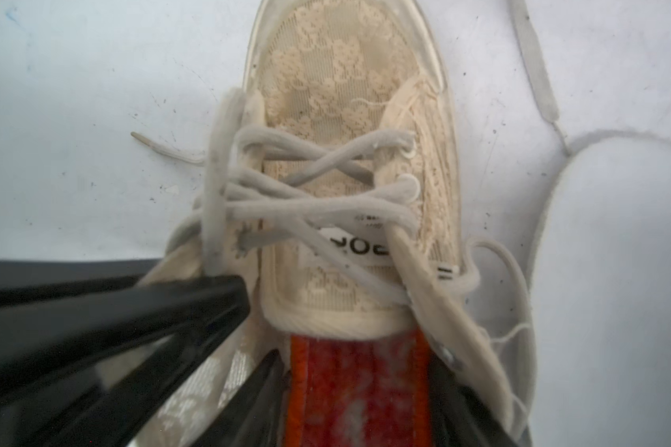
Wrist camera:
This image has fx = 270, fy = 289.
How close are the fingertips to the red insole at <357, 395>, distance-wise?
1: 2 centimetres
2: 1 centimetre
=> 2
